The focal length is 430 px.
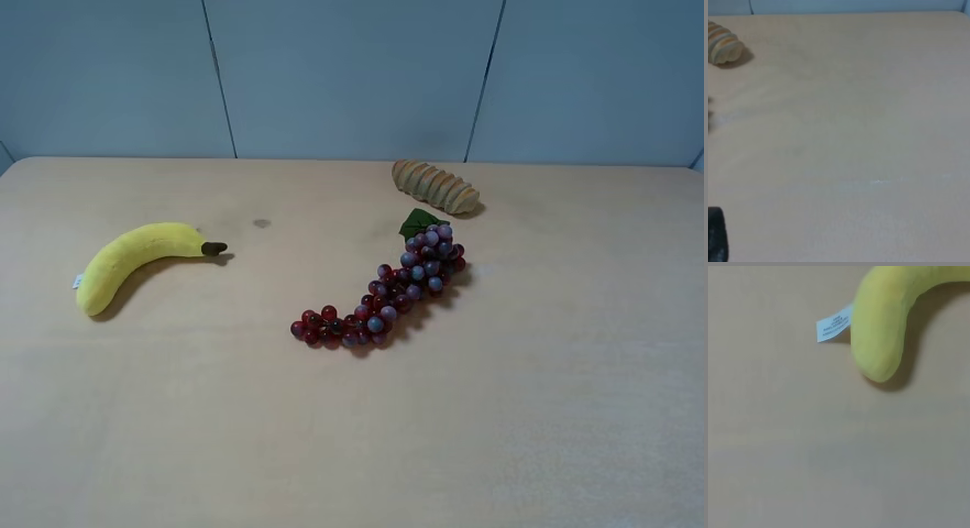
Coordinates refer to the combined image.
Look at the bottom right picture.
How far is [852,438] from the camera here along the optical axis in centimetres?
34.0

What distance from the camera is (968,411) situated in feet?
1.116

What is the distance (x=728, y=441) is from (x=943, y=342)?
0.658ft

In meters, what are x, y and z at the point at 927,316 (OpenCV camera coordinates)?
(0.084, -0.077, 0.406)

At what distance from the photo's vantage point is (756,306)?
0.441 meters

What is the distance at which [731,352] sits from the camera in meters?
0.411

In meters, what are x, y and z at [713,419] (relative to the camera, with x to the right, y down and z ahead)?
(-0.099, 0.018, 0.368)

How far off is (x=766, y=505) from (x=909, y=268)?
0.219 metres

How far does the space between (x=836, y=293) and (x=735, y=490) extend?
0.215m

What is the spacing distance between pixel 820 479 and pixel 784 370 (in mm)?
112

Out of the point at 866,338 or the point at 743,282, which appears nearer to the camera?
the point at 866,338

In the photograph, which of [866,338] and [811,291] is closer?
[866,338]

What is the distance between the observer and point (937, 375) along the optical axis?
1.200 feet

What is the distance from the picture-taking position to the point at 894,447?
0.330 m

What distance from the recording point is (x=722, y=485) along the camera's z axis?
0.332 meters

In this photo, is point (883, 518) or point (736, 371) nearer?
point (883, 518)

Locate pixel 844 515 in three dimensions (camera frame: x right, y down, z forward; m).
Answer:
(0.004, 0.081, 0.305)

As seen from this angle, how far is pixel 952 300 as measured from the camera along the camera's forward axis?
417 millimetres

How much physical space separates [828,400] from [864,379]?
1.43 inches

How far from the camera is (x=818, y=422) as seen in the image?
1.159 ft

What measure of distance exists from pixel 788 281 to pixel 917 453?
0.236 metres
